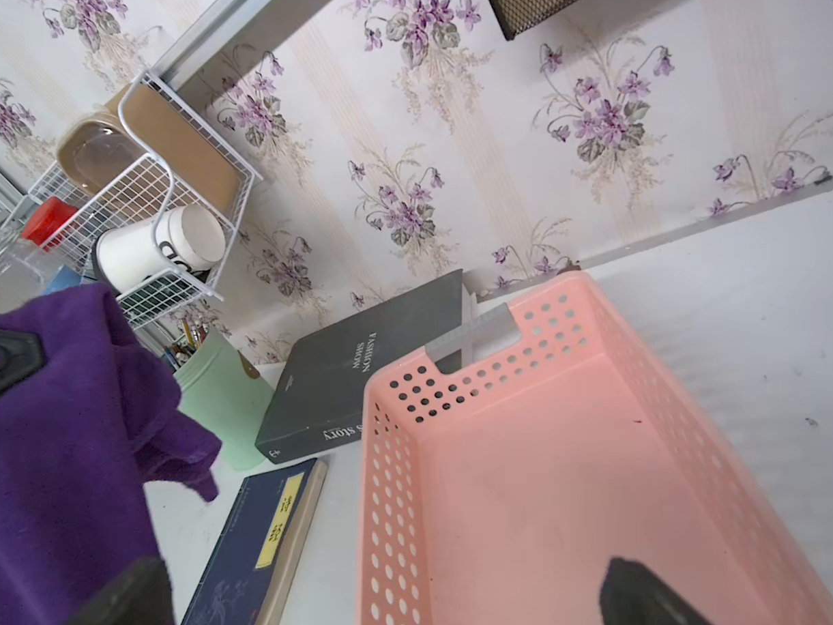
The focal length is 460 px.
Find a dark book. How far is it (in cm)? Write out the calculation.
Pixel: (312, 415)
Edges: (266, 457), (424, 284)
Size in pixels = sqrt((424 - 266)^2 + (457 - 284)^2) = 234 px
True size ≈ 27.6 cm
Depth = focal length * true size / size in pixels = 460 * 27.6 / 234 = 54.3 cm
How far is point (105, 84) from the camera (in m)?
0.571
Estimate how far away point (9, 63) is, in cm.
57.9
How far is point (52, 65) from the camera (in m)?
0.571
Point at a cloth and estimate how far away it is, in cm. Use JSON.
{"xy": [44, 466], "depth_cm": 19.6}
